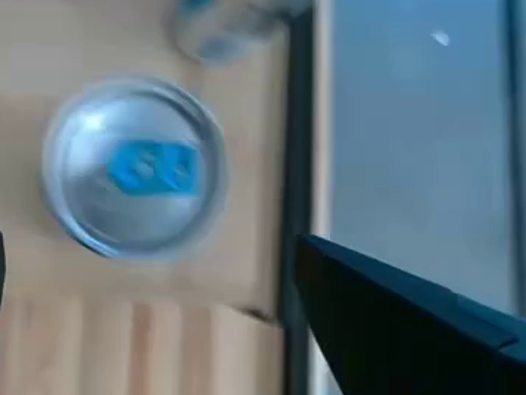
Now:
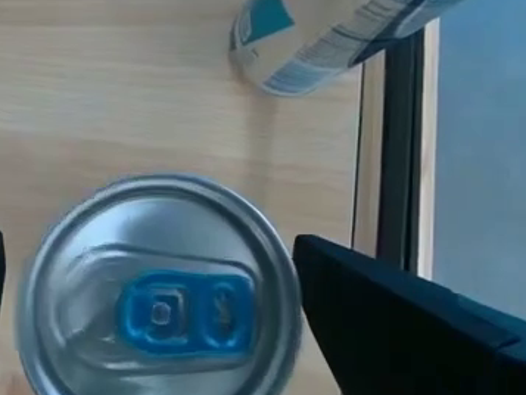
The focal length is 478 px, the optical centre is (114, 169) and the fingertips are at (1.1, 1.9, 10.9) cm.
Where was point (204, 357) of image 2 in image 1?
[168, 196]
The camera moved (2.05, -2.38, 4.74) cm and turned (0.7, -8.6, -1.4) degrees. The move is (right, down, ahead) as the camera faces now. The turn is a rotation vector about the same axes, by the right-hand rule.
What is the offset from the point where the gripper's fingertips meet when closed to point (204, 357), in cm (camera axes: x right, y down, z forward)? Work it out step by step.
In image 1: (168, 196)
Lens distortion: small
Corrected for the turn = (168, 196) rotated by (-0.7, 8.6, 1.4) degrees = (242, 205)
Disparity in y = 205 − 357 = -152 px
Pixels from centre = 205 − 169 = 36 px
Depth = (focal length × move down − pixels from centre × move ahead) / disparity = (478 × (-2.38) − 36 × 4.74) / (-152) = (-1137.64 − 170.64) / (-152) = -1308.28 / (-152) = 8.6 cm
Right of the camera = (x − centre x) × depth / focal length = (204 − 114) × 8.6 / 478 = 1.6 cm
Down from the camera = (y − centre y) × depth / focal length = (357 − 169) × 8.6 / 478 = 3.4 cm
From the fingertips = (right, down, depth) − fingertips = (1.6, 3.4, 8.6) − (1.1, 1.9, 10.9) = (0.5, 1.5, -2.3) cm
Between the fingers? maybe
